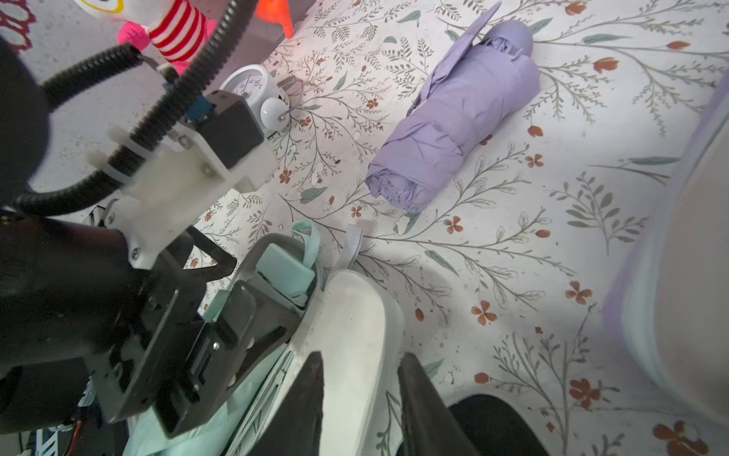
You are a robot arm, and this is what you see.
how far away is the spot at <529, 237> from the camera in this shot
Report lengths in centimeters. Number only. 17.7
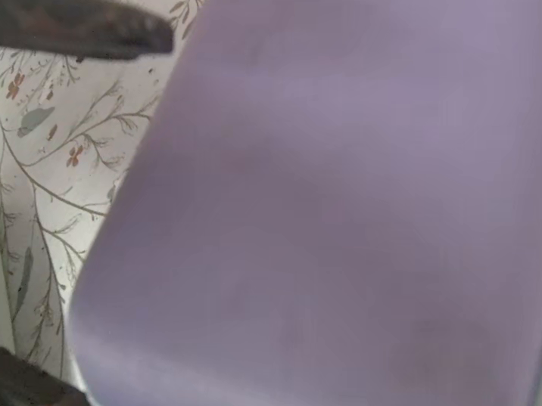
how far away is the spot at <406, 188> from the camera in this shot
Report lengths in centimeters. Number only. 7.9
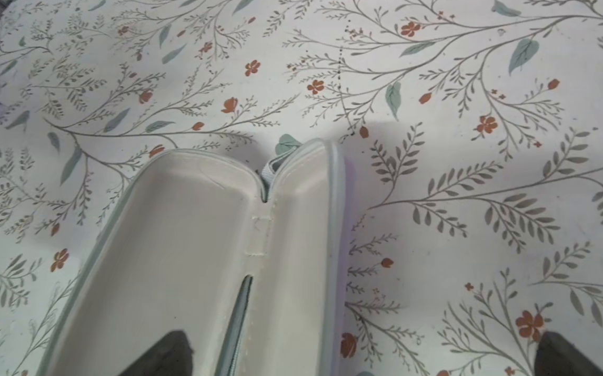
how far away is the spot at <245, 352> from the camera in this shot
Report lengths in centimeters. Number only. 23.2
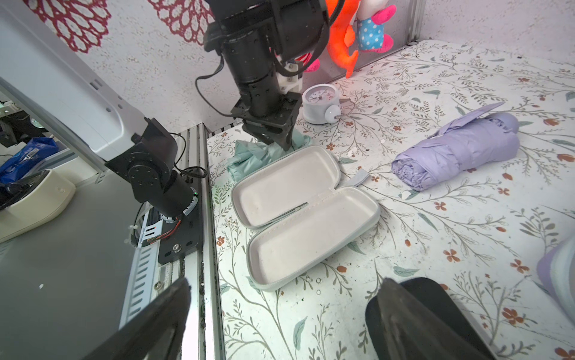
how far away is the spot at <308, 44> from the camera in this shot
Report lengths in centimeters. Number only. 23.0
